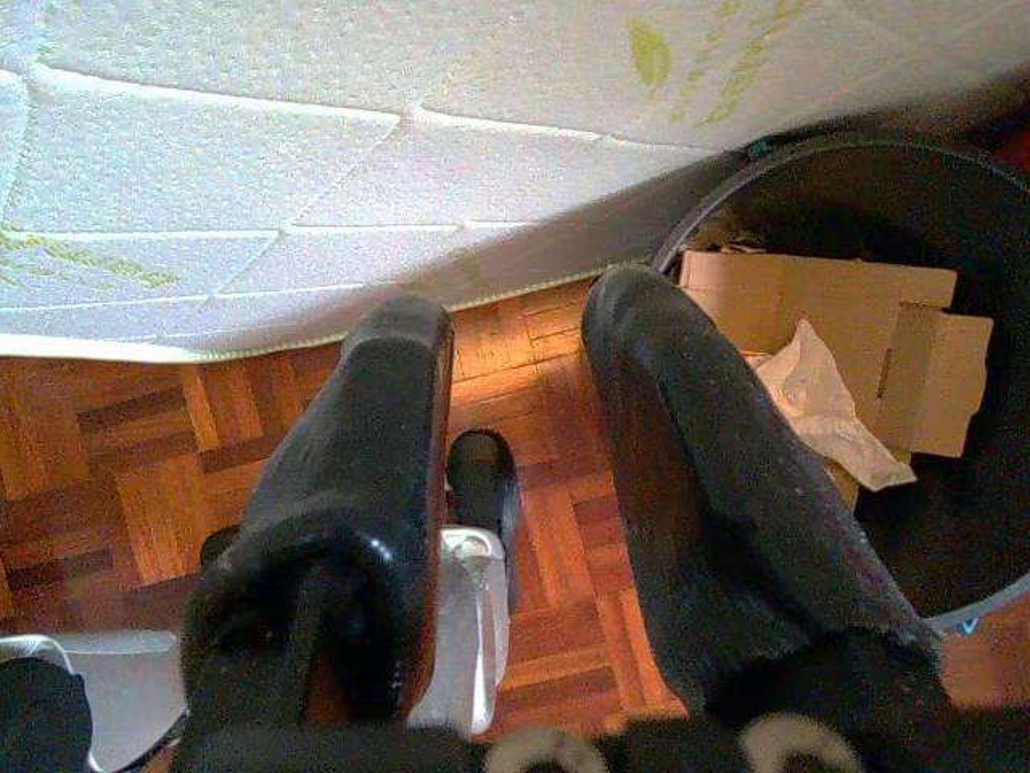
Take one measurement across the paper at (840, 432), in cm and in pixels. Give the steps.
Physical size ≈ 12.2 cm
Endpoints: (783, 349), (879, 489)
Size in pixels = √((879 - 783)² + (489 - 349)²) = 170 px
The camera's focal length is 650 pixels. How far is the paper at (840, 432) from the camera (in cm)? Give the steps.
Distance from the camera = focal length × physical size / size in pixels = 650 × 12.2 / 170 = 46.6 cm
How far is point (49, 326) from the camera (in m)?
0.386
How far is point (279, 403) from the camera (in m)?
0.702
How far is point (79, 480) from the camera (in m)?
0.723
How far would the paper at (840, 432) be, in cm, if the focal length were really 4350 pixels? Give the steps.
Distance from the camera = focal length × physical size / size in pixels = 4350 × 12.2 / 170 = 312.2 cm
